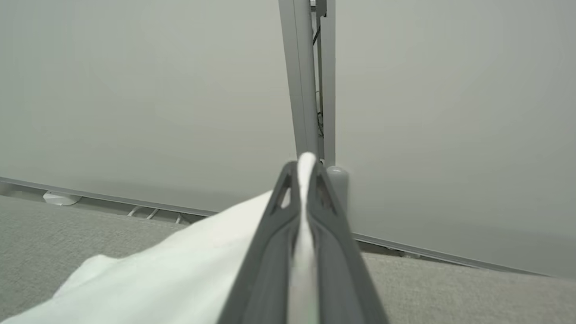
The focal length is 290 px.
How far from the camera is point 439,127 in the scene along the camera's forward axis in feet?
1.250

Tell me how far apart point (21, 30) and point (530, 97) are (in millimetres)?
735

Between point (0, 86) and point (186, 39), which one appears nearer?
point (186, 39)

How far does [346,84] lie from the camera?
384 mm

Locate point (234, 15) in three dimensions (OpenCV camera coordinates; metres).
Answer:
(-0.067, -0.187, 0.369)

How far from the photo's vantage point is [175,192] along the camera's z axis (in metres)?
0.604

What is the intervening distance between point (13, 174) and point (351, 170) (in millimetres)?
811

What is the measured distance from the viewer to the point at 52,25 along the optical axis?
44.0cm

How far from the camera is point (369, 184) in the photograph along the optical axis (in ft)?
1.545

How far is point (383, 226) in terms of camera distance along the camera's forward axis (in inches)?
20.38

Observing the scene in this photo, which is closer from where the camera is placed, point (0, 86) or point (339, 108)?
point (339, 108)

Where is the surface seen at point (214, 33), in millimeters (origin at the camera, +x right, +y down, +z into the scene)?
(-98, -171, 389)

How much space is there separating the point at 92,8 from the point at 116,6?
39 millimetres

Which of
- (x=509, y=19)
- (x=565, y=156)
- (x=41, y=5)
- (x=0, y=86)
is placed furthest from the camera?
(x=0, y=86)

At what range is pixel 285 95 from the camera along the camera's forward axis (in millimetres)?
418

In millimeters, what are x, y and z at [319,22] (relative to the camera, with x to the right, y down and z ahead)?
(39, -171, 351)

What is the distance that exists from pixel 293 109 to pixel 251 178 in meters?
0.165

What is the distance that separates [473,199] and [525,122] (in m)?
0.138

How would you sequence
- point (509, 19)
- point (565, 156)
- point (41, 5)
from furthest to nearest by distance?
point (41, 5)
point (565, 156)
point (509, 19)

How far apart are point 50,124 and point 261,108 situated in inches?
17.25

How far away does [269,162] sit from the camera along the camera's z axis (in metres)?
0.499

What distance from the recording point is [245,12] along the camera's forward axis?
36.5 centimetres

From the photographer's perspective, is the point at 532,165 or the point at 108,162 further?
the point at 108,162
